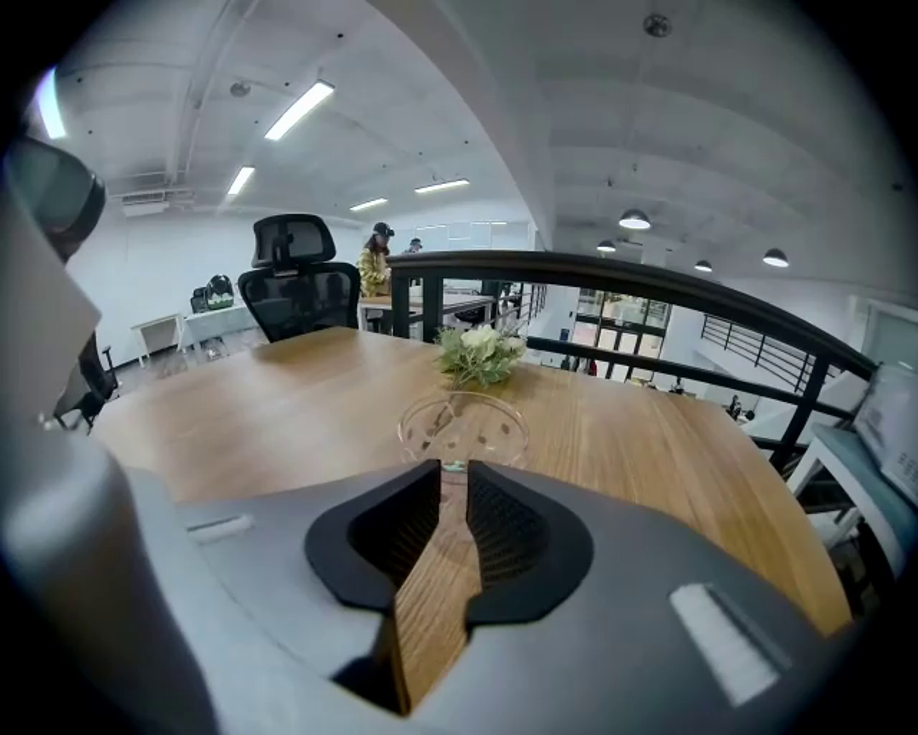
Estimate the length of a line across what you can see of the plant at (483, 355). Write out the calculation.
Actual span ≈ 16.9 cm
Edges: (440, 360), (524, 351)
Span in pixels = √((524 - 440)² + (360 - 351)²) = 84 px
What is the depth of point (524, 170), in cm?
183.5
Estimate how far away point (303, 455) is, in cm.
20.3
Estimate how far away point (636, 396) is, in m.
0.357
